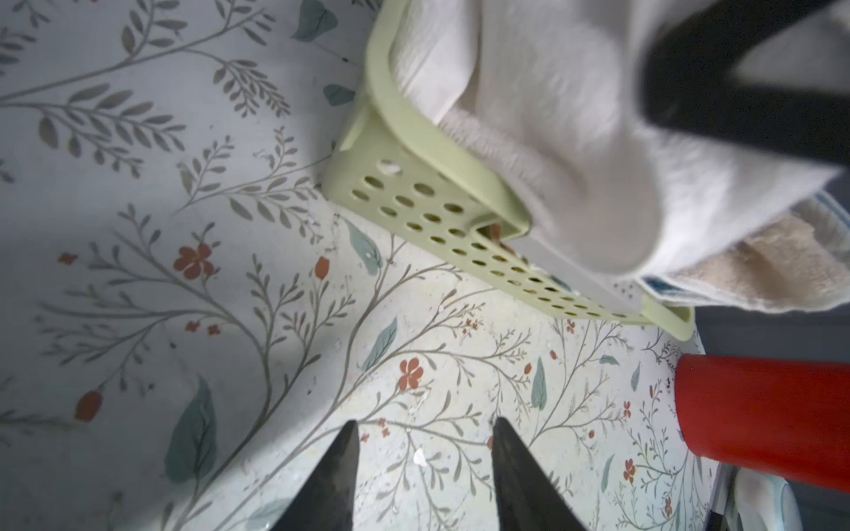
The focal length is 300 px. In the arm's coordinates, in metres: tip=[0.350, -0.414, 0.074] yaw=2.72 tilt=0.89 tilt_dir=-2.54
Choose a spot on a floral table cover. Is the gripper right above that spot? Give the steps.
Floral table cover: pixel (184, 230)
Spot straight below the gripper: (357, 409)
Gap right in the image ~ -0.075 m
Gap up in the image ~ 0.066 m
Image right, in the arm's axes = (cos(yaw), sin(yaw)) = (cos(2.72), sin(2.72)) = (-0.912, 0.409)
Image up, in the arm's axes = (-sin(yaw), cos(yaw)) = (-0.409, -0.912)
Move = gap right * image right + gap up * image up = -0.075 * (-0.912, 0.409) + 0.066 * (-0.409, -0.912) = (0.041, -0.091) m
Goal = tip + move = (0.350, -0.414) + (0.041, -0.091) = (0.391, -0.505) m
Length of the move = sqrt(0.041**2 + (-0.091)**2) = 0.100 m
Lined up (within 0.02 m)? 0.100 >= 0.02, so no
